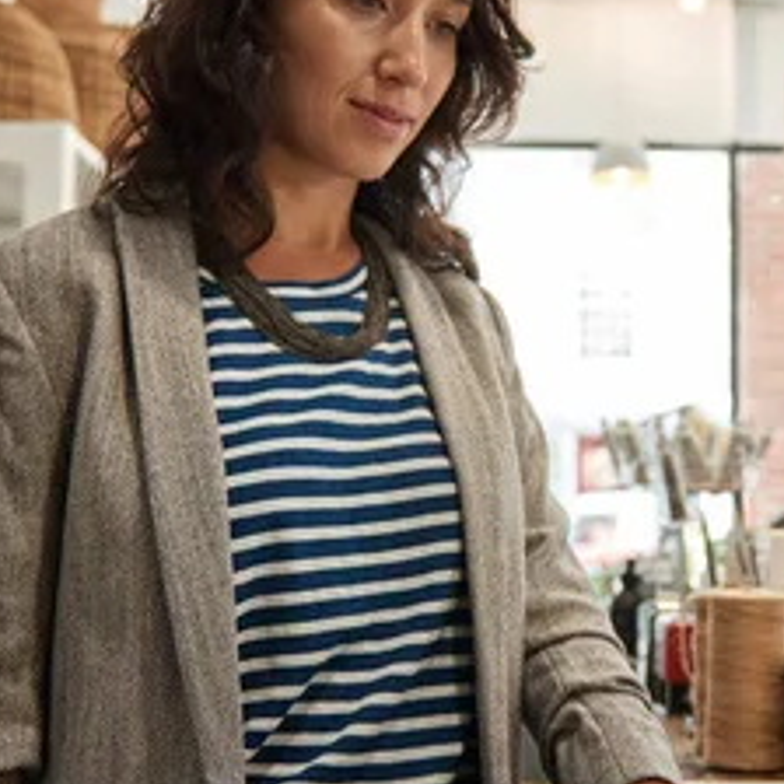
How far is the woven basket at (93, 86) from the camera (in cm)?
266.0
